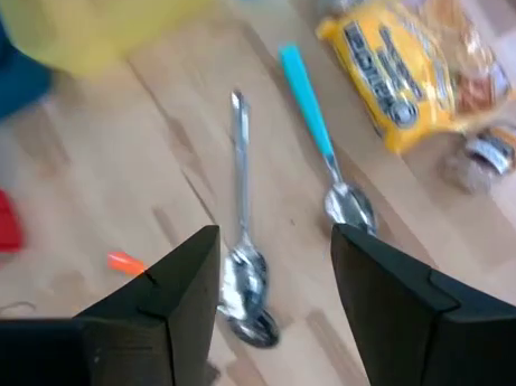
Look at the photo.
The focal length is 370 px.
- If a laser dot intended for the teal-handled spoon at pixel 324,151 fell on the silver spoon at pixel 242,225, would the dot be off to the left or right of where it should be?
- Left.
- If paper is unrolled rightward across the image from beyond both, which of the teal-handled spoon at pixel 324,151 or the silver spoon at pixel 242,225 vanishes under it first?
- The silver spoon.
